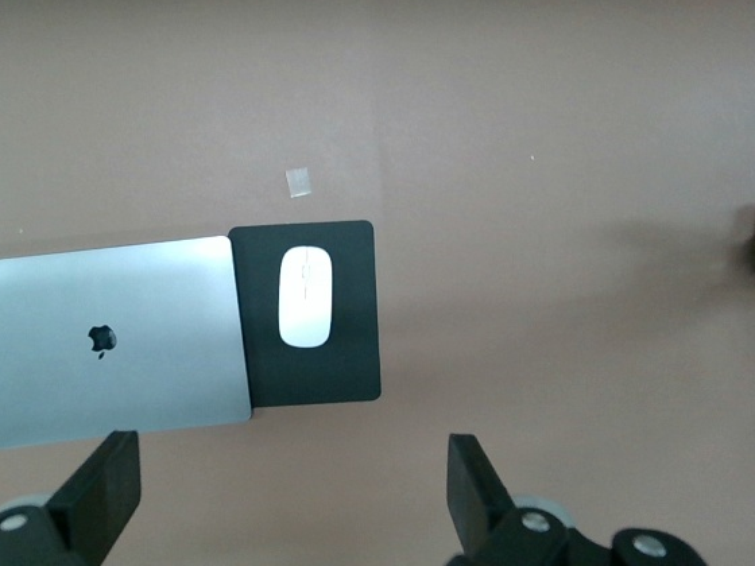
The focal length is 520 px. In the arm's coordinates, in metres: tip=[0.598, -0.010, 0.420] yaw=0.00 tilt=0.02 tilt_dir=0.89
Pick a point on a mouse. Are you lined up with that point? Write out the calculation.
Mouse: pixel (306, 266)
Spot straight below the gripper: (315, 275)
Error right in the image ≈ -0.010 m
Error up in the image ≈ 0.010 m
Image right, in the arm's axes = (cos(yaw), sin(yaw)) = (cos(0.00), sin(0.00)) = (1.000, 0.000)
Image up, in the arm's axes = (-sin(yaw), cos(yaw)) = (0.000, 1.000)
Move = error right × image right + error up × image up = -0.010 × (1.000, 0.000) + 0.010 × (0.000, 1.000) = (-0.010, 0.010) m
Goal = tip + move = (0.598, -0.010) + (-0.010, 0.010) = (0.588, 0.000) m
Length of the move = √((-0.010)² + 0.010²) = 0.014 m
Lined up (within 0.02 m)? 0.014 < 0.02, so yes
